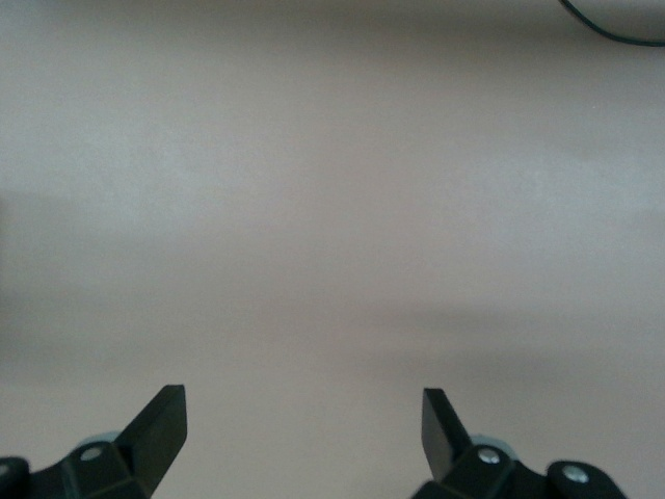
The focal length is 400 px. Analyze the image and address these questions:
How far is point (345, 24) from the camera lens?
1.694 ft

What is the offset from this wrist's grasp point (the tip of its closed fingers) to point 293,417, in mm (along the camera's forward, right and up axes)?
(373, -45, -163)

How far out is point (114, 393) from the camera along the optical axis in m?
0.528

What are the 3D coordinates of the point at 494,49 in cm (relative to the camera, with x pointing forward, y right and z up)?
(52.4, 20.9, 26.5)

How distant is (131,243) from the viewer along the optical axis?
20.47 inches

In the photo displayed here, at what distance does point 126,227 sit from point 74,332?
155 mm

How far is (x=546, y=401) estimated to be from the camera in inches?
21.53

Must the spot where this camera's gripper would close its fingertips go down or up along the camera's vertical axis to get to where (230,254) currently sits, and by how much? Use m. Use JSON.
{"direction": "up", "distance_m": 0.056}

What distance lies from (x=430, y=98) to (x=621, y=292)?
371mm

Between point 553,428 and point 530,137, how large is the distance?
39.8cm

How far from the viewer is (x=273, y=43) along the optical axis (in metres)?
0.514

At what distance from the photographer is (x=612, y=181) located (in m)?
0.538

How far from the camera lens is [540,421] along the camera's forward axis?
547 mm

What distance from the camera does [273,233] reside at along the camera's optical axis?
1.726 feet

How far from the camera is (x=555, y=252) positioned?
540 mm

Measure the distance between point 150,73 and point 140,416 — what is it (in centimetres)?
50.7

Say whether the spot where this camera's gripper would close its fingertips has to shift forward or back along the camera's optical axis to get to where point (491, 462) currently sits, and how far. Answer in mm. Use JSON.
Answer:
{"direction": "back", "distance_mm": 63}

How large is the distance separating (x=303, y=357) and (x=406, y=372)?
0.139 metres

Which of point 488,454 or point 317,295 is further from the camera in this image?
point 317,295

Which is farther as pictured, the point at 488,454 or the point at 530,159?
the point at 530,159

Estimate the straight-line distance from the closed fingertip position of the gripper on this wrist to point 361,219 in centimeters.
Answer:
38.2

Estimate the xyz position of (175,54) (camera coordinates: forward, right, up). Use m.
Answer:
(0.510, -0.205, 0.252)

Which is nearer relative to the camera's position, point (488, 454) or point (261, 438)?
point (488, 454)

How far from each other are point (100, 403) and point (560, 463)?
58.3cm

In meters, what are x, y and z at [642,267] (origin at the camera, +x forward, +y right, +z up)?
(0.544, 0.420, -0.023)
